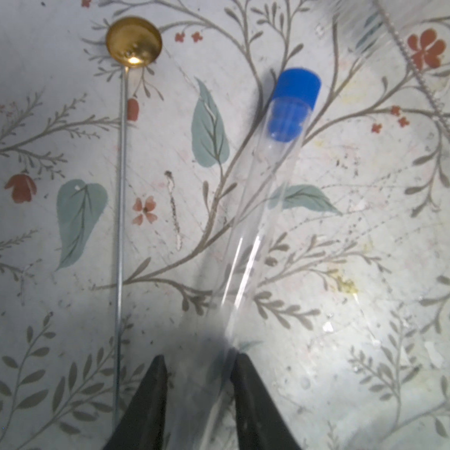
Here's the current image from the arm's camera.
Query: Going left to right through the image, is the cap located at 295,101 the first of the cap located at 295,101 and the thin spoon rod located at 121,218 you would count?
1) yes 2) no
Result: 2
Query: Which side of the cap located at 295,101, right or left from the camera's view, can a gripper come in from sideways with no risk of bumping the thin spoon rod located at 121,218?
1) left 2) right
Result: 2
